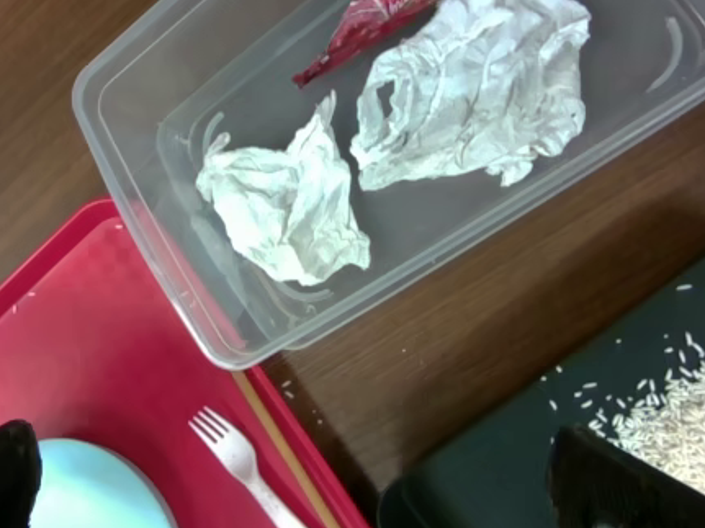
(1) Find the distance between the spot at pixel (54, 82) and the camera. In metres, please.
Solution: In this image, the depth of the spot at pixel (54, 82) is roughly 0.391 m.
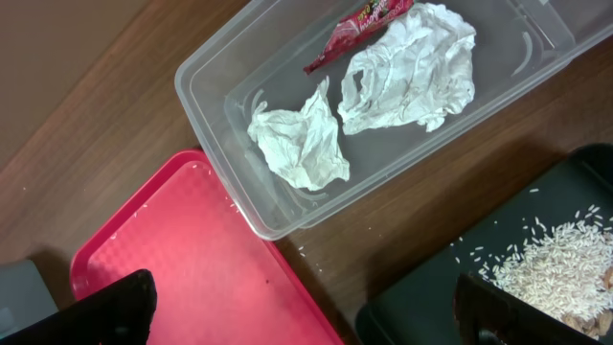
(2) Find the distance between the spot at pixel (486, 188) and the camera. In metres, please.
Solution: In this image, the depth of the spot at pixel (486, 188) is roughly 0.299 m.
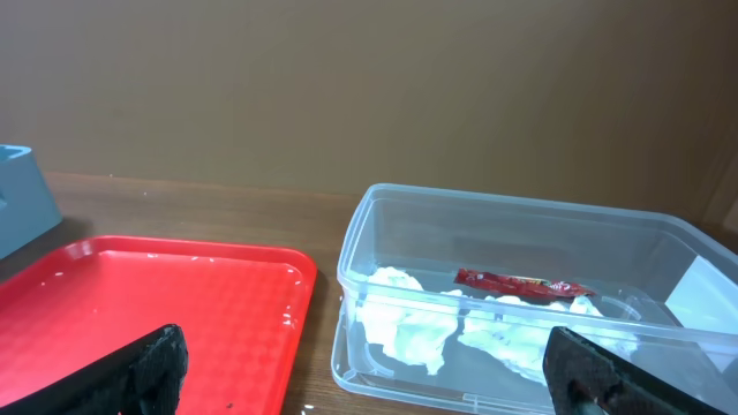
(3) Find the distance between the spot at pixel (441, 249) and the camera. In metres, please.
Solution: In this image, the depth of the spot at pixel (441, 249) is roughly 0.435 m.
